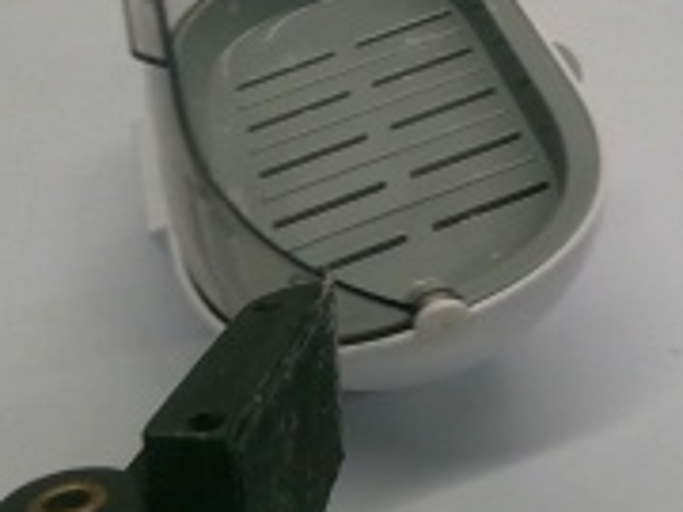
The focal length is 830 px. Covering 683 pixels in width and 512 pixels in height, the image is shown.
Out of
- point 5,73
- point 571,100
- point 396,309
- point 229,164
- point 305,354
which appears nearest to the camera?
point 305,354

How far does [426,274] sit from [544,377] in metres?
0.045

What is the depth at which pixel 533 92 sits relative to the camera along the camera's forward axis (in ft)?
0.556

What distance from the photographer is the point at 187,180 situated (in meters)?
0.182

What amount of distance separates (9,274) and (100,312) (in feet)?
0.084

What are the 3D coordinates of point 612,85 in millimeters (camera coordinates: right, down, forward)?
(88, -56, 259)

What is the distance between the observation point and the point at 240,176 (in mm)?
195

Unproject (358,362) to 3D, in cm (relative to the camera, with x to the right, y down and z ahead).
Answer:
(0.3, 1.9, 14.5)

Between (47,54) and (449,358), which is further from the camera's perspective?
(47,54)

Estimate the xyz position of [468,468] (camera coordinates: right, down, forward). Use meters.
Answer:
(0.027, 0.045, 0.171)

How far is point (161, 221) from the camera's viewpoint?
172 mm

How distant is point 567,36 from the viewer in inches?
10.93

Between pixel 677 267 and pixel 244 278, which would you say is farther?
pixel 677 267

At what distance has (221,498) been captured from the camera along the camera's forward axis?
0.234ft

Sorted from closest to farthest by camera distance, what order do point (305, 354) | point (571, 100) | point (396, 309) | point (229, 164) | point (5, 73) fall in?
point (305, 354) < point (396, 309) < point (571, 100) < point (229, 164) < point (5, 73)

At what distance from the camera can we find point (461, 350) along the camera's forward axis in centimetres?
14.6

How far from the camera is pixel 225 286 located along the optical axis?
16.4 cm

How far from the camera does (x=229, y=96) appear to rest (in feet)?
0.698

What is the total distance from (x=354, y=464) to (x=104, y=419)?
0.054 meters

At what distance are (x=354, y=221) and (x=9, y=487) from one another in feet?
0.284

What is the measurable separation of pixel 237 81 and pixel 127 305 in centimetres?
6.1

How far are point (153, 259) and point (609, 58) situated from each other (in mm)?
161

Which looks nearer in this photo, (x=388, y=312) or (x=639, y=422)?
(x=388, y=312)
